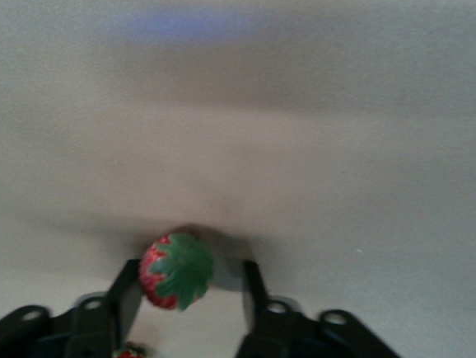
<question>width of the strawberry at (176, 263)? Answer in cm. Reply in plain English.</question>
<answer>A gripper closing on the strawberry at (176, 263) needs an opening of about 3.1 cm.</answer>
